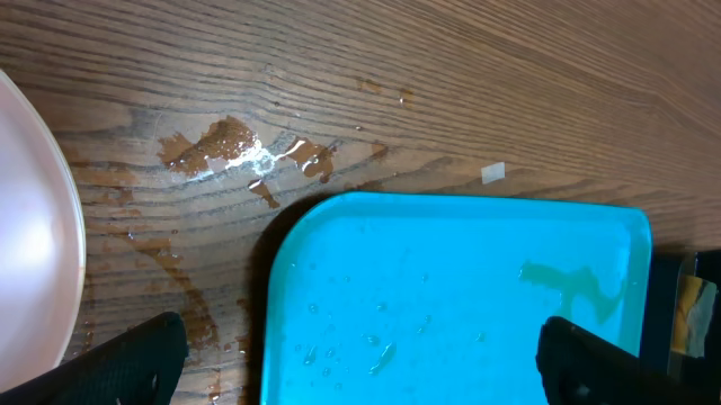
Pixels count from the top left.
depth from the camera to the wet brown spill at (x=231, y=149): 18 centimeters
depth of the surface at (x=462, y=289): 26 centimeters
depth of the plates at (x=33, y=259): 13 centimeters
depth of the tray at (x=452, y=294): 26 centimeters
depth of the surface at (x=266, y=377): 18 centimeters
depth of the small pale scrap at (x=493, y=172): 27 centimeters
